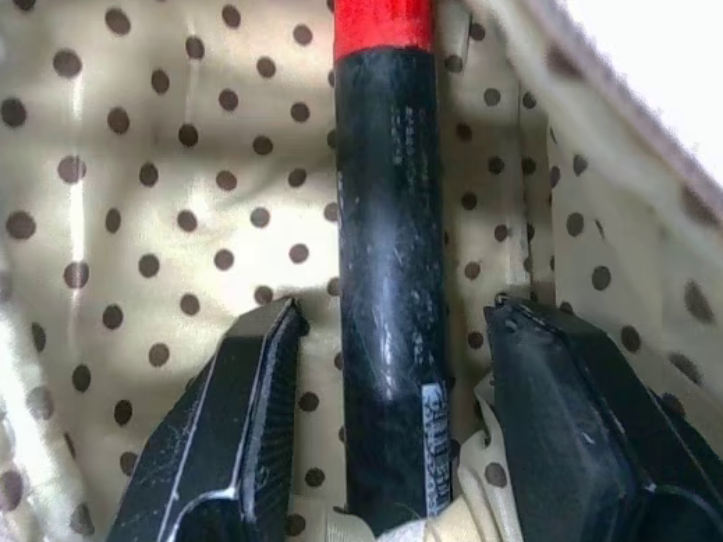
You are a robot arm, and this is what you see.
Query: What distance is point 145,254 from the camera at?
Result: about 9.5 cm
Query: Please estimate how far the marker at 385,211 lies from point 145,254.
Result: about 4.3 cm
Query: Which one is closer up, point 255,312 or point 481,238?
Result: point 255,312
Query: Quick one: depth of point 240,206?
Result: about 10.4 cm
Query: Checking: how far is the marker at 385,211 from my camera right now?
Result: about 9.8 cm
